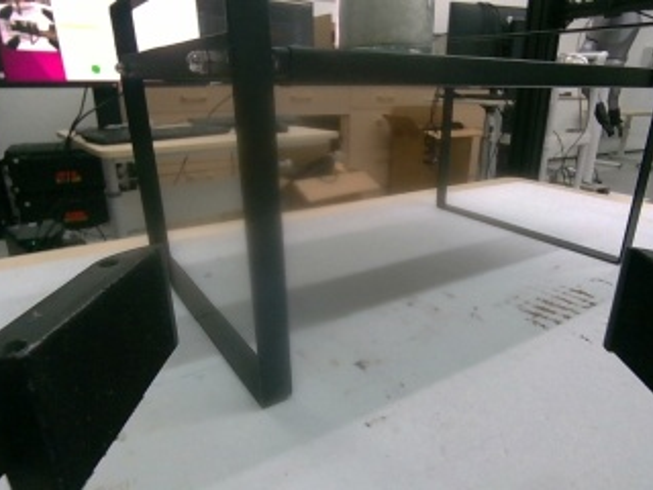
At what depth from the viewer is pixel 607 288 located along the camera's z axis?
1.022ft

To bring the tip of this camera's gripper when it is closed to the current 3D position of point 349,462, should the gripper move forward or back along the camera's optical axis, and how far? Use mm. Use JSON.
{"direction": "forward", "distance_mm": 57}

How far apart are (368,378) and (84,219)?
2.766 metres

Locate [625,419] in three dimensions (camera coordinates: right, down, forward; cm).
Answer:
(13.3, 7.7, 18.9)

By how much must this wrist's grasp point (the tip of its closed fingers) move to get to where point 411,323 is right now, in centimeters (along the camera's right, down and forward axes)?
(3.7, 4.0, 15.2)

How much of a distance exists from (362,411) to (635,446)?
11.3 centimetres

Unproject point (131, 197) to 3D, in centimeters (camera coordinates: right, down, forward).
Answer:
(-69.5, -17.2, 161.2)

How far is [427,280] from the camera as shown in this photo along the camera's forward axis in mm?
324

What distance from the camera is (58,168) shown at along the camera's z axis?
242.7 centimetres

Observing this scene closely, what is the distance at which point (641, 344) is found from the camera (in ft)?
0.273

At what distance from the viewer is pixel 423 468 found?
0.166 metres

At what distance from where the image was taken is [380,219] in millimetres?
463

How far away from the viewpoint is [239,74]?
0.487 ft

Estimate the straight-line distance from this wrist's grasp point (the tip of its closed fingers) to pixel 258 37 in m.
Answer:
0.091

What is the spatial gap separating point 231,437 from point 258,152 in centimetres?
11.5

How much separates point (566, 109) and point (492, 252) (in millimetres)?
2774

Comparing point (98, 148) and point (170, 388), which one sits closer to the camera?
point (170, 388)

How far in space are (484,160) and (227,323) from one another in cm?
267.7

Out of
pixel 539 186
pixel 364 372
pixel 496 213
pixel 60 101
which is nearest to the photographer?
pixel 364 372

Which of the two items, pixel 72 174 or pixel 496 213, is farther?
pixel 72 174

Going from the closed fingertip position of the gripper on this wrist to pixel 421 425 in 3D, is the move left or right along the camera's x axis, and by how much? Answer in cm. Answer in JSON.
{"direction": "right", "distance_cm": 2.6}

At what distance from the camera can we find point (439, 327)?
0.859 ft

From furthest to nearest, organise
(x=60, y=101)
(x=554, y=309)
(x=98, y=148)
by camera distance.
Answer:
1. (x=60, y=101)
2. (x=98, y=148)
3. (x=554, y=309)

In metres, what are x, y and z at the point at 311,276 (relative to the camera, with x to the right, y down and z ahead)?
(-0.011, 0.024, 0.331)

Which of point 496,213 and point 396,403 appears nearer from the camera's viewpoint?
point 396,403

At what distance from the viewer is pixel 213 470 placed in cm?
16.6

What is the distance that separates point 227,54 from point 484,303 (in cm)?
22.3
